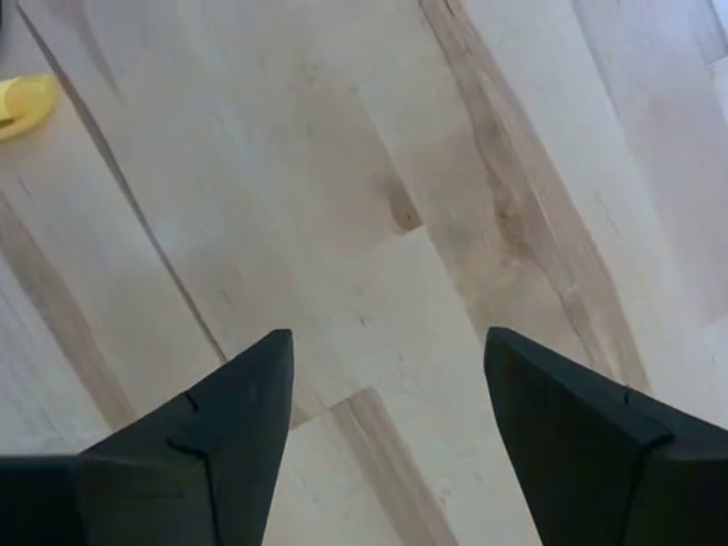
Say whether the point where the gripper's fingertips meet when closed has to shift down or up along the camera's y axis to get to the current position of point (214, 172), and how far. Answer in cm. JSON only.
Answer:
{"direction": "up", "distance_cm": 5.3}

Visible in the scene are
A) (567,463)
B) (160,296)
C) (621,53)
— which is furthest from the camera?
(621,53)

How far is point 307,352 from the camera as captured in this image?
17.8 centimetres

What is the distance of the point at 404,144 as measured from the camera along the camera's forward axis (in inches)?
6.99

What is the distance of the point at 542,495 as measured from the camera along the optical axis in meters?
0.084

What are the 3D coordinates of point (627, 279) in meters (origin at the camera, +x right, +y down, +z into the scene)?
(0.105, 0.003, 0.199)

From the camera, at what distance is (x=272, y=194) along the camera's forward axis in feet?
0.560

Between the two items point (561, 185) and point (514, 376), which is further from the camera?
point (561, 185)

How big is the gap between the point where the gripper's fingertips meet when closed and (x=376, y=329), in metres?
0.073

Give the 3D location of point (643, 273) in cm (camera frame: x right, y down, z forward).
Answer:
(11.2, 0.0, 20.0)

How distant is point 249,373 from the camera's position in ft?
0.263

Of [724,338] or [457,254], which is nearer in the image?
[457,254]

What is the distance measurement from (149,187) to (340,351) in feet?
0.285

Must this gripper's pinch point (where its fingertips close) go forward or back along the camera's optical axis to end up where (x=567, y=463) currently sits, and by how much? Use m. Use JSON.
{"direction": "back", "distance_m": 0.033}

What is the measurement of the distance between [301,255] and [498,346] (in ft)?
0.296

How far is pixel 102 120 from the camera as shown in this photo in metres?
0.159

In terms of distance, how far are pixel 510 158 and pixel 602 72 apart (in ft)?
0.163

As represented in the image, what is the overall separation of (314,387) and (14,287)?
0.106 metres

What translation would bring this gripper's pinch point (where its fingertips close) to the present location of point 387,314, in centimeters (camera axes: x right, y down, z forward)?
(0.0, -0.3, 7.3)

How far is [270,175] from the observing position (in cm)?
17.0

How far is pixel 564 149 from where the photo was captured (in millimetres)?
189

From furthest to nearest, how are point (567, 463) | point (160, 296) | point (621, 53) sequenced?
1. point (621, 53)
2. point (160, 296)
3. point (567, 463)

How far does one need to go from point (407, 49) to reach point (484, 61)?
0.029m

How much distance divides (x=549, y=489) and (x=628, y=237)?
14.6cm

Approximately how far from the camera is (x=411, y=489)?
0.625 feet

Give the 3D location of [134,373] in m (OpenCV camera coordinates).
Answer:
(-0.079, 0.035, 0.168)

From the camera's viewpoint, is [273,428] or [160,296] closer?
[273,428]
